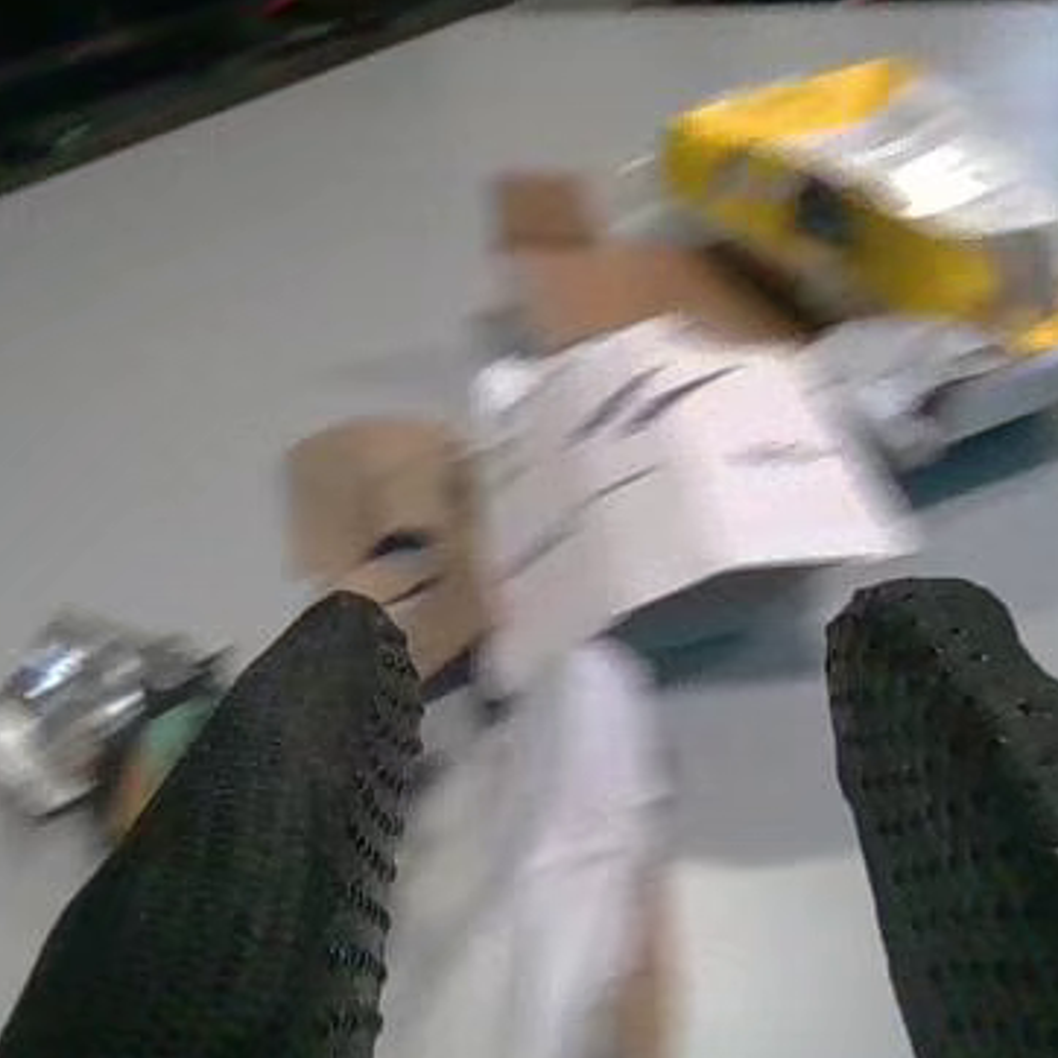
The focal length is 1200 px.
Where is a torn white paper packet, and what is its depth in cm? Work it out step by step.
Position in the image: (667, 460)
Edges: (487, 535), (834, 412)
Apparent size = sqrt((834 - 487)^2 + (535 - 412)^2) = 368 px
Physical size: about 9.4 cm
Distance from the camera = focal length * physical size / apparent size = 1200 * 9.4 / 368 = 30.7 cm
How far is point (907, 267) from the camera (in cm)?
38.9
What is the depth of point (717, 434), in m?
0.29
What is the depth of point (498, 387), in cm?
35.1
